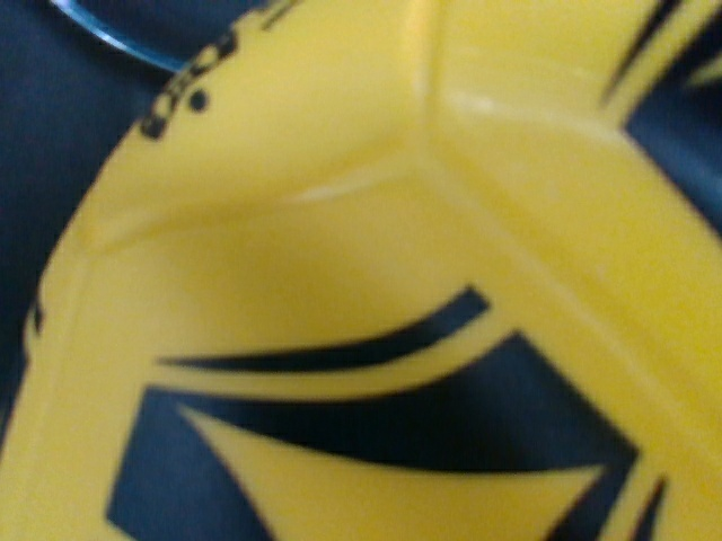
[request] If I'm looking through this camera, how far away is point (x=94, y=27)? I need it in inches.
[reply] Around 11.0 in
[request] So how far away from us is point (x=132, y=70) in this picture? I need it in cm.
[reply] Around 28.4 cm
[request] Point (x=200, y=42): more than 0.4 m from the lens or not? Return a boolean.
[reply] False
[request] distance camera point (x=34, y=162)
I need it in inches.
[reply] Around 11.2 in
